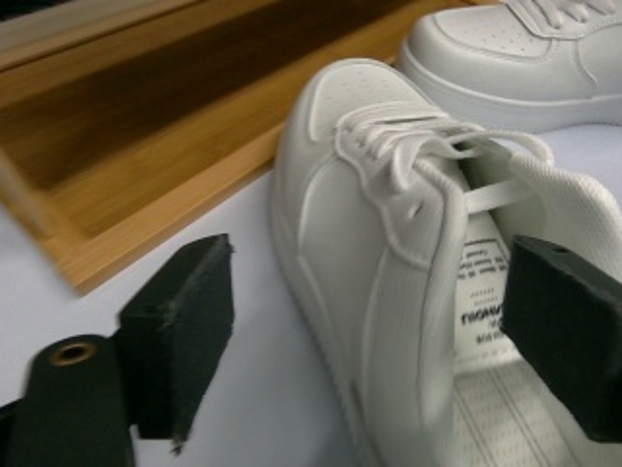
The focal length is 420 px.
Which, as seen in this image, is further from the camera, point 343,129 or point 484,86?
point 484,86

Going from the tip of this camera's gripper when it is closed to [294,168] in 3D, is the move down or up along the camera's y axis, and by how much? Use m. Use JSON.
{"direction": "up", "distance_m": 0.039}

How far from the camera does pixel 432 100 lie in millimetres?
289

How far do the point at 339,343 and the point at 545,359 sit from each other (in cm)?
8.2

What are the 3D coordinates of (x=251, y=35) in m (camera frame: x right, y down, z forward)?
(-0.051, -0.172, 0.370)

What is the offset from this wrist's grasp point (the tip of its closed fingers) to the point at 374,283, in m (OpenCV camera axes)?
(0.005, 0.008, 0.022)

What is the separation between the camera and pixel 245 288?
0.217 meters

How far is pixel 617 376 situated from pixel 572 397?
0.011 m

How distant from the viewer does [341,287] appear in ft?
0.516

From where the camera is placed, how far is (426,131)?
0.580 feet

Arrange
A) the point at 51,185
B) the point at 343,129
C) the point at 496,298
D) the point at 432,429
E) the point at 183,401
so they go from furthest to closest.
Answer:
1. the point at 51,185
2. the point at 343,129
3. the point at 496,298
4. the point at 432,429
5. the point at 183,401

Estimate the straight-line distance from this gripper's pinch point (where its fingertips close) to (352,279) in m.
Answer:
0.039

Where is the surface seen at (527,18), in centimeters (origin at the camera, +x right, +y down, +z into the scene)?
(15.0, -14.9, 28.3)

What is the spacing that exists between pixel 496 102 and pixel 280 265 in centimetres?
19.3

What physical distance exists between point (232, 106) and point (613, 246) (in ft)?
0.840

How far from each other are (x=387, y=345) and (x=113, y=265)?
15.3cm

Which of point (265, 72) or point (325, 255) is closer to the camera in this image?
point (325, 255)

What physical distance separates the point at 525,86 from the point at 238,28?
24.6 centimetres

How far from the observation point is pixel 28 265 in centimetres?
22.1

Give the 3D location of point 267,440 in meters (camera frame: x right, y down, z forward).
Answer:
(-0.018, 0.085, 0.173)

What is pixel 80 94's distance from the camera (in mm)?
307

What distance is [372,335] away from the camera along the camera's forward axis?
13.0cm

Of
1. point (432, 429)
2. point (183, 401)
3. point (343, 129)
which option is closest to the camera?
point (183, 401)

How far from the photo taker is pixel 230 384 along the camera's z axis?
0.188 metres

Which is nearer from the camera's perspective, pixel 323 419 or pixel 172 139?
pixel 323 419

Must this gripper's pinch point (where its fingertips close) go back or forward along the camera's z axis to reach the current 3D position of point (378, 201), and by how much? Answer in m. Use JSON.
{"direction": "forward", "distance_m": 0.036}

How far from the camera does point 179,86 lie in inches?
12.50
